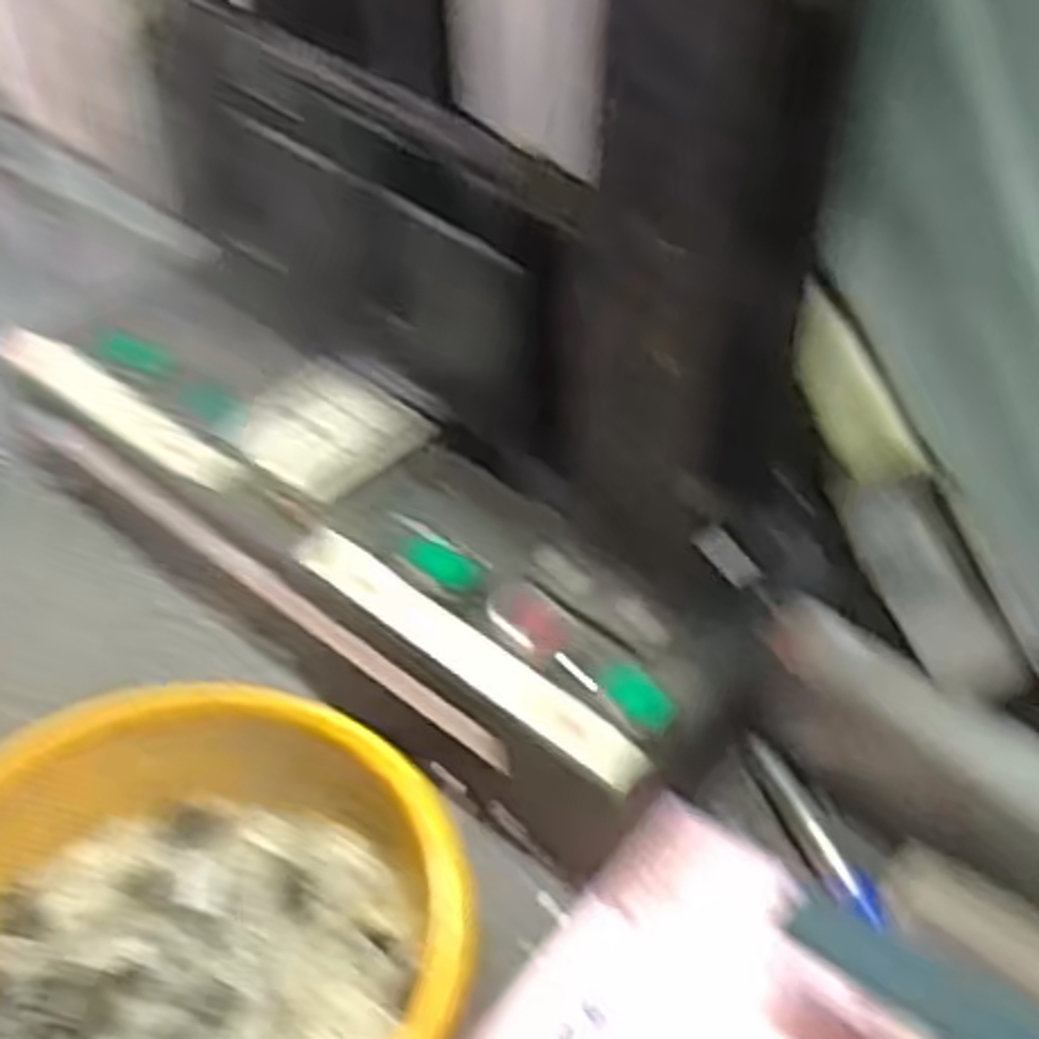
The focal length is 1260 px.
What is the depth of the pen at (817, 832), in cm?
61.9
